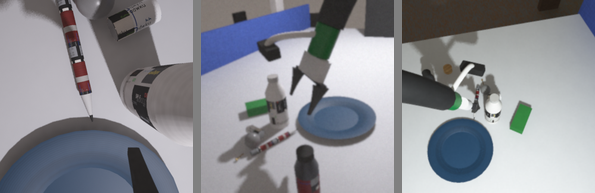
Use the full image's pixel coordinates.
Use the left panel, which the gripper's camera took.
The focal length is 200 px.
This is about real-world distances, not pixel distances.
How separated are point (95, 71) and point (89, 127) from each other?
0.065m

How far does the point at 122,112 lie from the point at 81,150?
0.063 meters

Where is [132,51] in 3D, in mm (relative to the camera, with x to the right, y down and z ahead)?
(40, -51, 228)

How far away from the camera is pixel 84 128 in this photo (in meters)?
0.232

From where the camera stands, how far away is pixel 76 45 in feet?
0.684

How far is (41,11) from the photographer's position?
0.215 meters

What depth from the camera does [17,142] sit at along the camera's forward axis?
0.226 meters

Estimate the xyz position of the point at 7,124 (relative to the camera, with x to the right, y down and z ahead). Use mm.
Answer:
(-97, 30, 223)

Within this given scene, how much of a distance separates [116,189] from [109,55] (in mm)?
156

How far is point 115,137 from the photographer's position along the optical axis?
0.222 m

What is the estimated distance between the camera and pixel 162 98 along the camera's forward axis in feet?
0.404

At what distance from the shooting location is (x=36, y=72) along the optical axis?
0.221 meters

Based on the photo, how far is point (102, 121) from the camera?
0.233 meters
